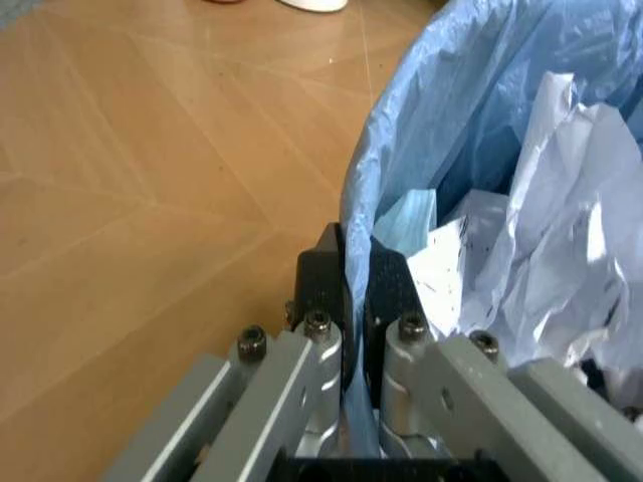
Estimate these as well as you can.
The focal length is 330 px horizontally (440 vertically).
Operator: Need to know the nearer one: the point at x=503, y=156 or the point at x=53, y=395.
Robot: point at x=503, y=156
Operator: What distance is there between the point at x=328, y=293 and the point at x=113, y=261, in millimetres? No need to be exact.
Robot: 494
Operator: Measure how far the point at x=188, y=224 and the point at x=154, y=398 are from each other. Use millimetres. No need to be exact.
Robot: 218
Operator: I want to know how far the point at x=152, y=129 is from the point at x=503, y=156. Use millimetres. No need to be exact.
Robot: 634
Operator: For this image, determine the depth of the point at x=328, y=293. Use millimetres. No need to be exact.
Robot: 97
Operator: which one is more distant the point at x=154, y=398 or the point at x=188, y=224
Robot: point at x=188, y=224
